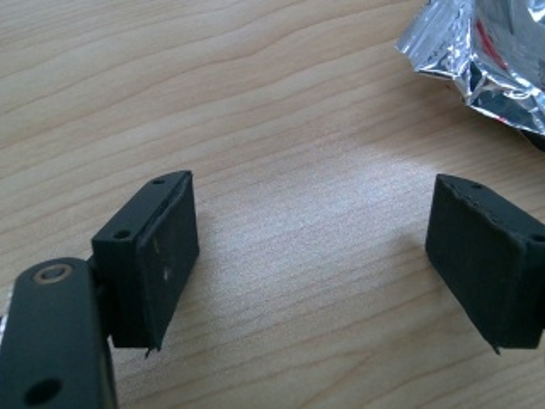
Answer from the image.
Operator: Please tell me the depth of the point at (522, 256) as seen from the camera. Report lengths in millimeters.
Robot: Approximately 64 mm
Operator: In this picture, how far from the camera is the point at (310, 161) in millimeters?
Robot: Approximately 123 mm
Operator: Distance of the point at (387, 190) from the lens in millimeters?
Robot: Approximately 119 mm
